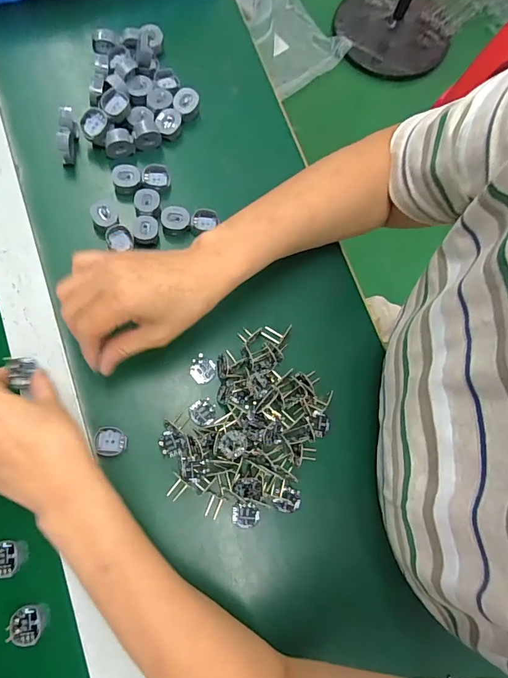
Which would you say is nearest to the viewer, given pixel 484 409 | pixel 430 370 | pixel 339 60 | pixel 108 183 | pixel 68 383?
pixel 484 409

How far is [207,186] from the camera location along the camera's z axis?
0.447 meters

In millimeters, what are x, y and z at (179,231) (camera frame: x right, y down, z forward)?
(-78, -103, 412)

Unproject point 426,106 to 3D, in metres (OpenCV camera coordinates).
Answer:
(0.561, -0.771, 1.603)

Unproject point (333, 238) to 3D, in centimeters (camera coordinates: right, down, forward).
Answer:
(6.9, -9.0, 41.0)

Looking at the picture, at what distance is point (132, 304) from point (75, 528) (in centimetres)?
15.6

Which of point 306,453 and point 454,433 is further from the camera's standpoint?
point 306,453

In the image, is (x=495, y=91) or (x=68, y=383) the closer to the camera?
(x=495, y=91)

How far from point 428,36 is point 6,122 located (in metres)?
1.622

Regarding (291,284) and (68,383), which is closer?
(68,383)

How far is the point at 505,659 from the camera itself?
0.713 feet

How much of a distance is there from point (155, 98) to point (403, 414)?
40.0 cm

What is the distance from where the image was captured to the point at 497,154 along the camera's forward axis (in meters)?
0.300

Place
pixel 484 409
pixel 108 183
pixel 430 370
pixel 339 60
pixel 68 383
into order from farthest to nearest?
pixel 339 60
pixel 108 183
pixel 68 383
pixel 430 370
pixel 484 409

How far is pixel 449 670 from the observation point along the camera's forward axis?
33.8 centimetres

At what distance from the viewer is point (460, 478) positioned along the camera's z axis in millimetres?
273

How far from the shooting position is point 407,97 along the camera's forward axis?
157.6 centimetres

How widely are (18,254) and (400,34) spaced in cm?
164.3

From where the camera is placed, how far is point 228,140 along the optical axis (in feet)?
1.471

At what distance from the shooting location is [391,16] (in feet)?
5.060

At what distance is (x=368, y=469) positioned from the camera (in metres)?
0.382

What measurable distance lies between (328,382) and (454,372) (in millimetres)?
121

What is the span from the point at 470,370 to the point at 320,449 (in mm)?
144
